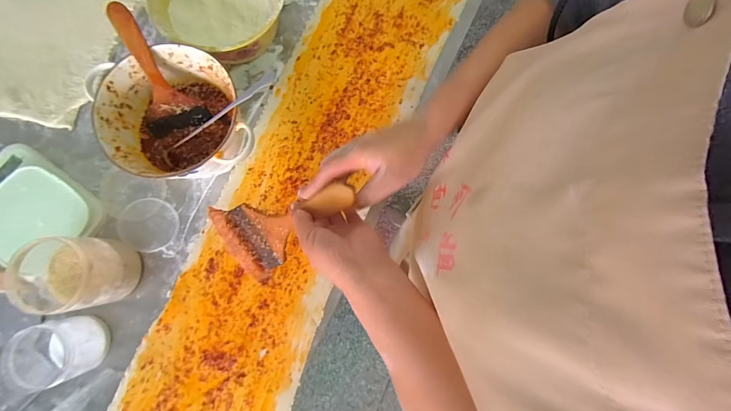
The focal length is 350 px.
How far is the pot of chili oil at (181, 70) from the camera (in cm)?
52.5
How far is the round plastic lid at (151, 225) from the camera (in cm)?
54.2
